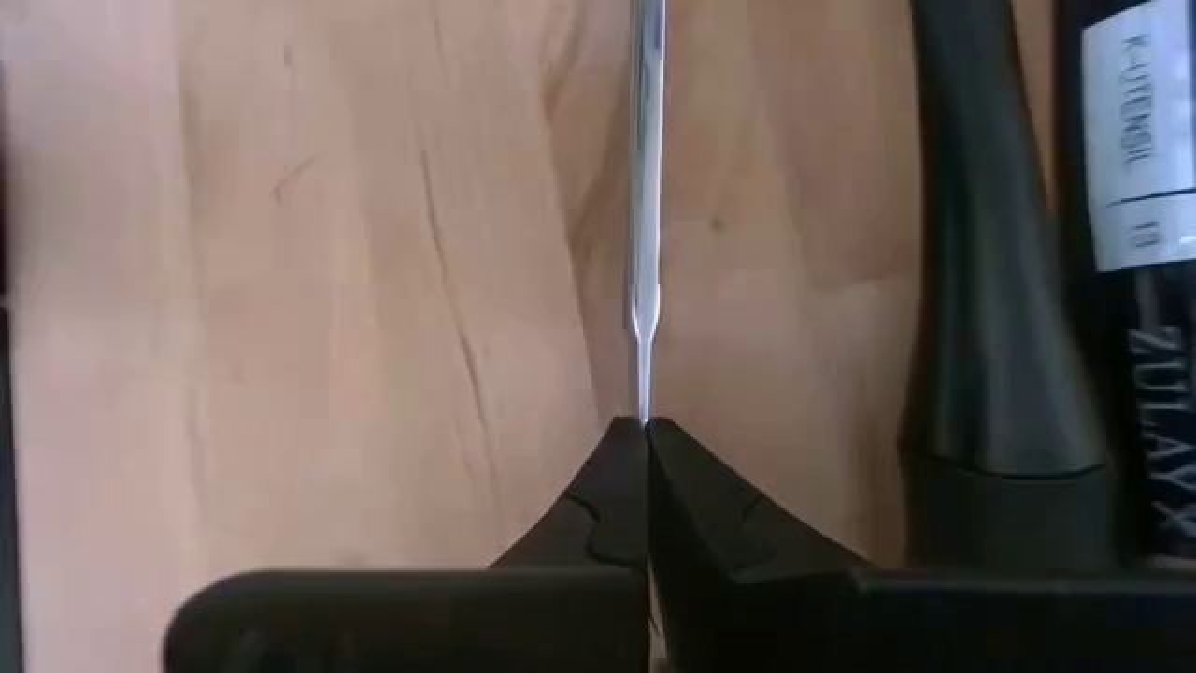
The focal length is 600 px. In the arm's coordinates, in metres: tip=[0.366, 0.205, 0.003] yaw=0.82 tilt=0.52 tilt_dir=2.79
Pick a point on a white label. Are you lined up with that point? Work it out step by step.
White label: pixel (1140, 148)
Going straight down, the gripper lands at: (657, 438)
Error right in the image: about 0.074 m
Error up in the image: about 0.045 m
Image right, in the arm's axes = (cos(yaw), sin(yaw)) = (cos(0.82), sin(0.82)) = (0.682, 0.731)
Image up, in the arm's axes = (-sin(yaw), cos(yaw)) = (-0.731, 0.682)
Move = error right * image right + error up * image up = 0.074 * (0.682, 0.731) + 0.045 * (-0.731, 0.682) = (0.018, 0.085) m
Target = tip + move = (0.366, 0.205) + (0.018, 0.085) = (0.384, 0.290) m
Distance to move = sqrt(0.018^2 + 0.085^2) = 0.087 m
Lined up (within 0.02 m)? 0.087 >= 0.02, so no
